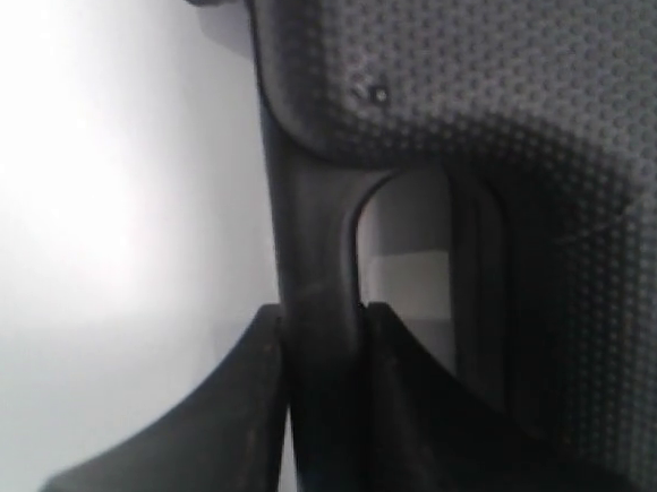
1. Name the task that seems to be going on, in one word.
Grasping
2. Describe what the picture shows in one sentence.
Dark gripper fingers are at the handle of a dark, dotted-texture object that looks like a case, against a pale surface.
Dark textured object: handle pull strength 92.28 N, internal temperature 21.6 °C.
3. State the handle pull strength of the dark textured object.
The handle pull strength is 92.28 N.
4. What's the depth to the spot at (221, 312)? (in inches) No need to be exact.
6
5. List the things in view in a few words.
dark textured case-like object, dark handle, gripper fingers, pale surface
